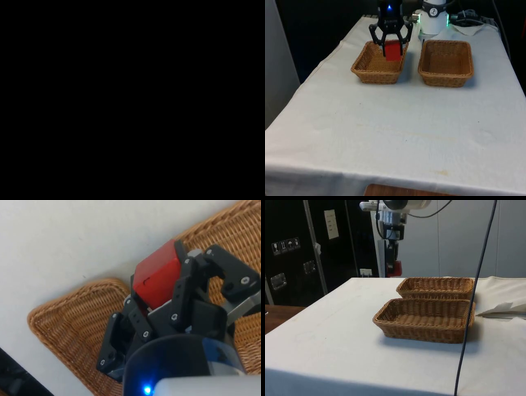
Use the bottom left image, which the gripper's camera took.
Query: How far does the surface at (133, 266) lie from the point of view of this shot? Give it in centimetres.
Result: 41.6cm
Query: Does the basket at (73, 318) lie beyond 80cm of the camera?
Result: no
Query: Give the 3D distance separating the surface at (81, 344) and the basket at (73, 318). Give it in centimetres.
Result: 6.0cm
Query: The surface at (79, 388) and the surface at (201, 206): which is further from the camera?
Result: the surface at (79, 388)
